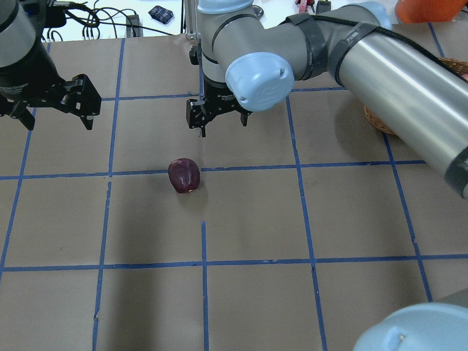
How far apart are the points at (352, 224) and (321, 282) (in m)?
0.16
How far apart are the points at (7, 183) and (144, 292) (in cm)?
47.3
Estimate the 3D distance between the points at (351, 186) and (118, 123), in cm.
63.7
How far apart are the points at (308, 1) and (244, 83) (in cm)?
100.1
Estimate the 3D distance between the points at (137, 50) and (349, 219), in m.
0.78
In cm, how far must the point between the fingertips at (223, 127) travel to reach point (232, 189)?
18.9
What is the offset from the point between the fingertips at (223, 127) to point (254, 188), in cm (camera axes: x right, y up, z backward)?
9.0, -13.6, -12.2
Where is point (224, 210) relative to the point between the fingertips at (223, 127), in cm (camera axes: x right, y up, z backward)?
1.3, -18.8, -10.1
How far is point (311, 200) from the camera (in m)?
0.83
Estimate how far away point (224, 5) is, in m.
0.44
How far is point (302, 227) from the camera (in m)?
0.81
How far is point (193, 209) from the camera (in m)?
0.84
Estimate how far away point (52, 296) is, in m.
0.77
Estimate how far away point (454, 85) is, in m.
0.32
